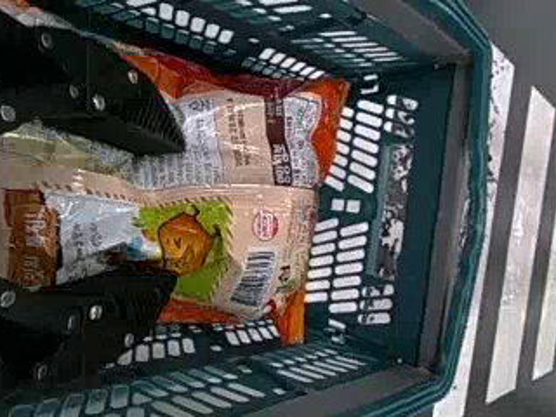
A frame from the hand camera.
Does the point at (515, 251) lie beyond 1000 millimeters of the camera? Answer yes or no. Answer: yes
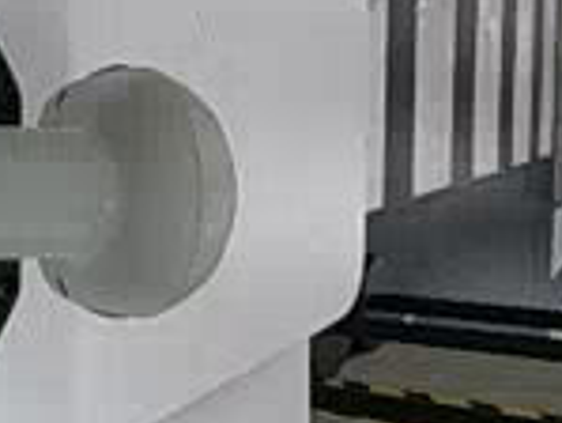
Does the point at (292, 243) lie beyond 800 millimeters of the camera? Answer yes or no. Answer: no
